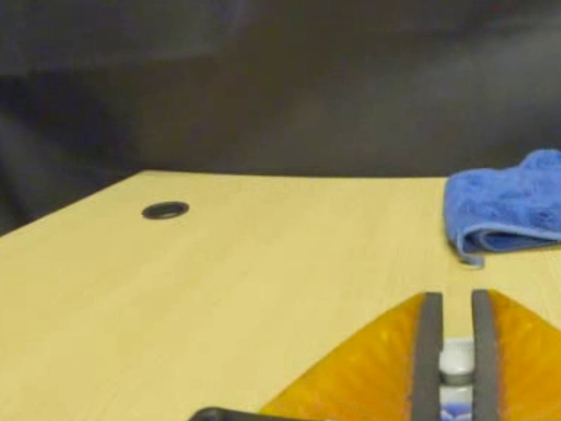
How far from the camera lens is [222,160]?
655 mm

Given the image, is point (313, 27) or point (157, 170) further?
point (157, 170)

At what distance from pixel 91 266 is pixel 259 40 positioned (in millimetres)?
359

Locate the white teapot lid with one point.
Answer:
(456, 361)

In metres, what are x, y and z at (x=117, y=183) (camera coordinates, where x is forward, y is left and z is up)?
(0.701, 0.257, 0.030)

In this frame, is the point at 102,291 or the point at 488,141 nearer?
the point at 102,291

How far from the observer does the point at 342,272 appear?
0.37m

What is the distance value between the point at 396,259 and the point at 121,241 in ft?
0.94

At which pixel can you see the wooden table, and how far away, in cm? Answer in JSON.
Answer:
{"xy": [170, 291], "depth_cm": 38.0}

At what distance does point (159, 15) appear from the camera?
57.5 centimetres

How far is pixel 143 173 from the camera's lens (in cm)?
72.1

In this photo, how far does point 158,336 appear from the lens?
31.8 cm

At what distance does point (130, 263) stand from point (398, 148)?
35.0 centimetres

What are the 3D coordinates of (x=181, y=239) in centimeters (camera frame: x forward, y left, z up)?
(48.0, 10.4, -3.7)

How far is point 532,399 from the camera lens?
0.08 metres

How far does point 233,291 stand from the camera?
370 millimetres

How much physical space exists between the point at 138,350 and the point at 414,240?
0.26 meters

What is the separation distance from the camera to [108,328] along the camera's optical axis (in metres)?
0.33

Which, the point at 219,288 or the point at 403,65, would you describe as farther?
the point at 403,65
